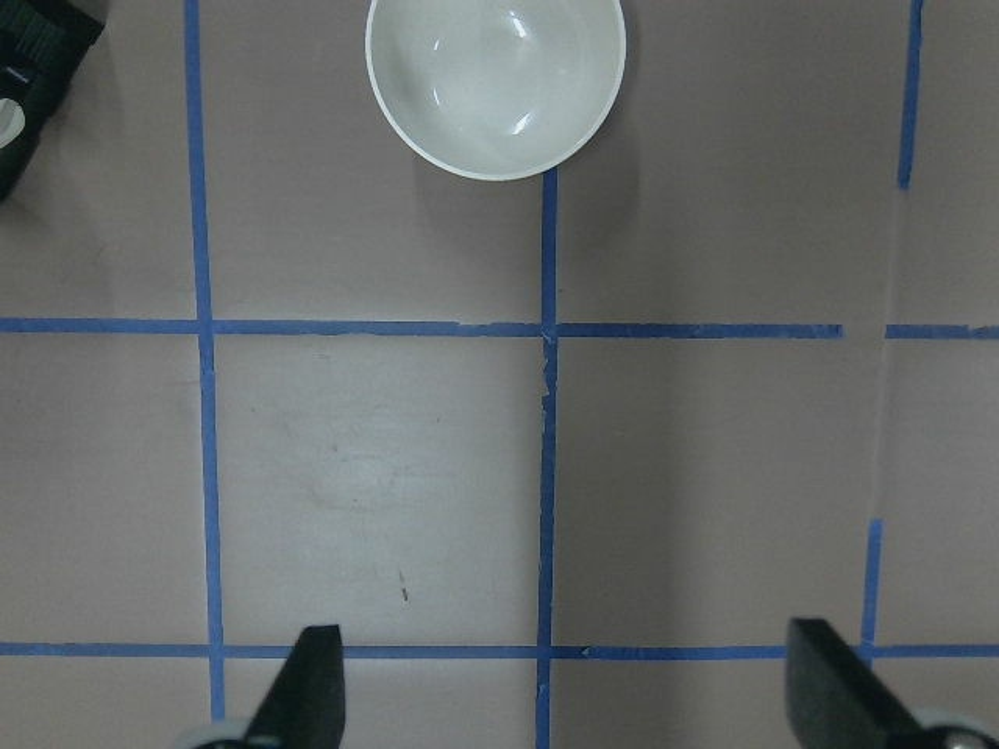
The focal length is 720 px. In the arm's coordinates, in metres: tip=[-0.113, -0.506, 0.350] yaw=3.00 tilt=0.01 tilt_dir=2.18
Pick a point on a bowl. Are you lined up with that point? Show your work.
Bowl: at (494, 86)
Going straight down, the gripper lands at: (516, 399)
Gap right in the image ≈ -0.014 m
Gap up in the image ≈ 0.215 m
Image right, in the arm's axes = (cos(yaw), sin(yaw)) = (cos(3.00), sin(3.00)) = (-0.990, 0.141)
Image up, in the arm's axes = (-sin(yaw), cos(yaw)) = (-0.141, -0.990)
Move = gap right * image right + gap up * image up = -0.014 * (-0.990, 0.141) + 0.215 * (-0.141, -0.990) = (-0.016, -0.215) m
Goal = tip + move = (-0.113, -0.506) + (-0.016, -0.215) = (-0.129, -0.721) m
Distance to move = sqrt((-0.016)^2 + (-0.215)^2) = 0.216 m
Lined up (within 0.02 m)? 0.216 >= 0.02, so no
